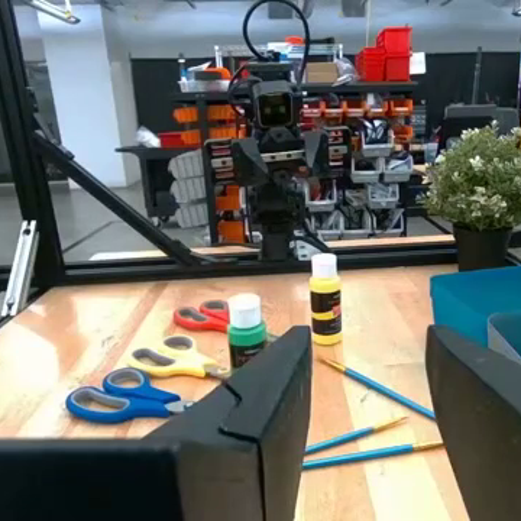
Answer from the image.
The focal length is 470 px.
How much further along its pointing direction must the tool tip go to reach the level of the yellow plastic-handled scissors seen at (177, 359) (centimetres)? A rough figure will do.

around 33 centimetres

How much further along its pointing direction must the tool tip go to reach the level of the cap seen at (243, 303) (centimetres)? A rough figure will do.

around 26 centimetres

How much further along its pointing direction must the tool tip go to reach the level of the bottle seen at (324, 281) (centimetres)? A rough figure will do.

around 36 centimetres

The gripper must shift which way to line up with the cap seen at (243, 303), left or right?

left

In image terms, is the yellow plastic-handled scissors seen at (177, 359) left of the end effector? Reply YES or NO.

YES

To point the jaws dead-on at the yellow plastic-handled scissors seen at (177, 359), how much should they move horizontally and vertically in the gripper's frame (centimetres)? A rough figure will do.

left 16 centimetres; down 21 centimetres

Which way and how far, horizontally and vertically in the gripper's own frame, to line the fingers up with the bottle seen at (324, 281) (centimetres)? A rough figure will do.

left 1 centimetre; down 14 centimetres

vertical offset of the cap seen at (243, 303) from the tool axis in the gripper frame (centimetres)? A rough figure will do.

down 11 centimetres

